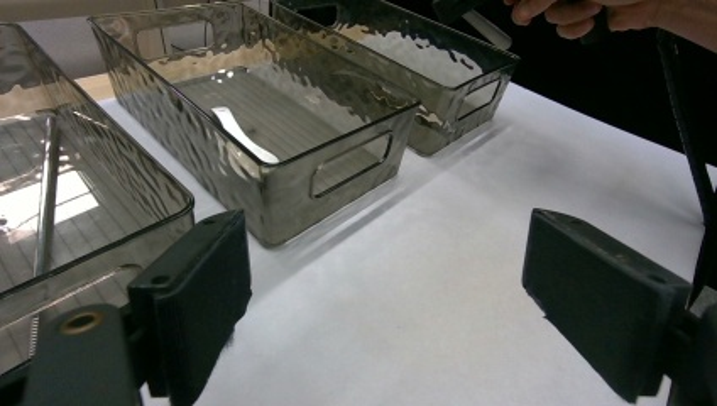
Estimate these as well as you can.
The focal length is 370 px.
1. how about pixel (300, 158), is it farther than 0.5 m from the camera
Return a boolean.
False
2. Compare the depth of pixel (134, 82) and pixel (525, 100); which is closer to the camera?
Pixel (134, 82).
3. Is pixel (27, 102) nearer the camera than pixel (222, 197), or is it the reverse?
Pixel (222, 197).
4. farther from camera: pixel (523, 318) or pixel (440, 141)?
Pixel (440, 141).
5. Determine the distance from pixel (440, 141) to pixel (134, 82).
0.278 m.
